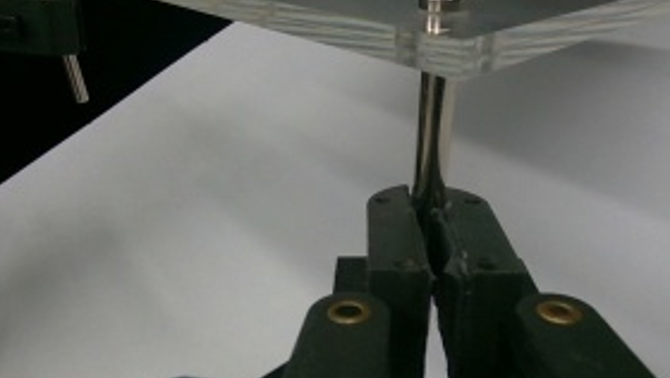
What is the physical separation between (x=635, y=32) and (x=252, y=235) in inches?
9.24

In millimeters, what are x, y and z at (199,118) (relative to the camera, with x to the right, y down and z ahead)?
(-100, -53, 399)

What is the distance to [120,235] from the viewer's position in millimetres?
331

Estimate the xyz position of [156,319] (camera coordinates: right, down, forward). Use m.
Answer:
(-0.088, 0.065, 0.265)

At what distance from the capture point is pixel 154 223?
0.325 m

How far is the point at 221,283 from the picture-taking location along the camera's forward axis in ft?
0.867

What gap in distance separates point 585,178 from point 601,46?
3.95 inches

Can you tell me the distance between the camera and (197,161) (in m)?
0.356

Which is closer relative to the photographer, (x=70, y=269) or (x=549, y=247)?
(x=549, y=247)

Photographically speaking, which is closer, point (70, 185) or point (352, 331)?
point (352, 331)

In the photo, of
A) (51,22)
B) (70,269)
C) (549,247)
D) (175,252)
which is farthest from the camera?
(70,269)

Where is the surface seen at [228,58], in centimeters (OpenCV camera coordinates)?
(-9.0, -11.2, 45.7)

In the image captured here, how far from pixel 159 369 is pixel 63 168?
0.832 ft

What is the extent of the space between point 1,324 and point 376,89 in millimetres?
263

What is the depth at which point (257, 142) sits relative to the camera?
0.344 metres

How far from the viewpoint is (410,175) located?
10.46 inches

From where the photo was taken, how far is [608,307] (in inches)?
6.90

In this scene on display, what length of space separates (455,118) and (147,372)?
199 mm

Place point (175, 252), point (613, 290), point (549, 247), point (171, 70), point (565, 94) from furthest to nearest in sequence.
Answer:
point (171, 70), point (175, 252), point (565, 94), point (549, 247), point (613, 290)

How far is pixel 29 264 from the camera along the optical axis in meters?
0.350

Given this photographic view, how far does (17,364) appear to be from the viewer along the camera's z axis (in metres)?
0.284

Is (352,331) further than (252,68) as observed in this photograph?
No

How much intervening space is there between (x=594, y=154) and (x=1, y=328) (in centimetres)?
33.5
